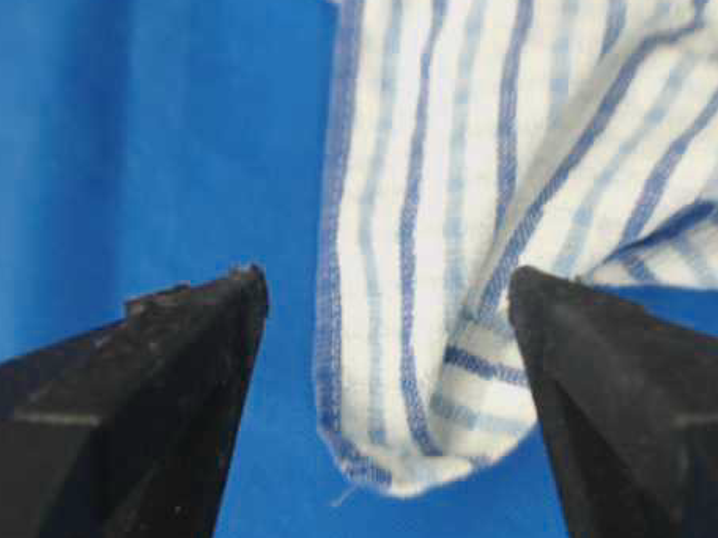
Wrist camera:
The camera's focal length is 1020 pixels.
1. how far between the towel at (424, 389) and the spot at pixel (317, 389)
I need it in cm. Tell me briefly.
2.9 cm
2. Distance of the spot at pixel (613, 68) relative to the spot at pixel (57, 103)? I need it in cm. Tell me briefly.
16.7 cm or so.
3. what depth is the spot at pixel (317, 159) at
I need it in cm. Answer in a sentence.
That's 30.1 cm.
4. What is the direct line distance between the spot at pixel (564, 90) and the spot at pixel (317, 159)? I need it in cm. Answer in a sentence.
I'd say 7.5 cm.
